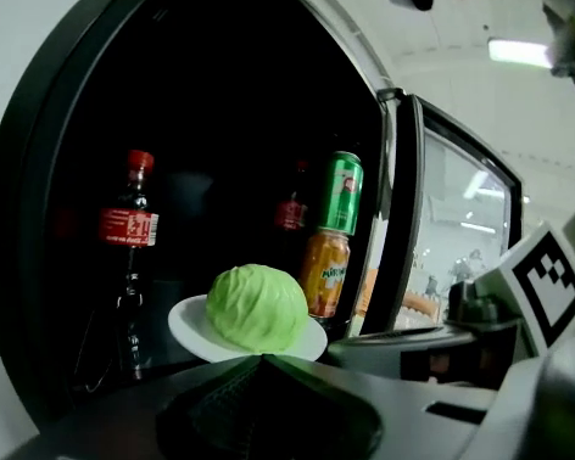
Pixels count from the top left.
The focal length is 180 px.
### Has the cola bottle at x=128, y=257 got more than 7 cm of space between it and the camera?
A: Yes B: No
A

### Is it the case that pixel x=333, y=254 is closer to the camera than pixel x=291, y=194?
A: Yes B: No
A

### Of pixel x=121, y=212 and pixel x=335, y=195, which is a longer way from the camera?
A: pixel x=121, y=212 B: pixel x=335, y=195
B

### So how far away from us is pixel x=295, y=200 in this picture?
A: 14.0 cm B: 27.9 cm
B

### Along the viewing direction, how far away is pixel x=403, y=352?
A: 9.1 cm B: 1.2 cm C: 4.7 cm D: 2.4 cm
A

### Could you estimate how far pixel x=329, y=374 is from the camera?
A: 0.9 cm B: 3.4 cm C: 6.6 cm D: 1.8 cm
C

